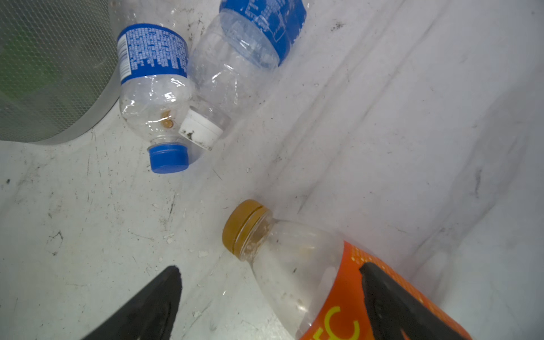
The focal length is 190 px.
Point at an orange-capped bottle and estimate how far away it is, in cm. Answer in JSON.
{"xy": [337, 295], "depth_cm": 10.4}
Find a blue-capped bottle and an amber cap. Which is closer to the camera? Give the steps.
Blue-capped bottle: pixel (155, 97), depth: about 15.8 cm
Amber cap: pixel (248, 213), depth: about 13.6 cm
Compare the depths: 13.6 < 15.8
Closer: amber cap
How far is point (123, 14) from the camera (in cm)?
15.9
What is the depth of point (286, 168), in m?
0.171
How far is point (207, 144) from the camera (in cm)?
15.4
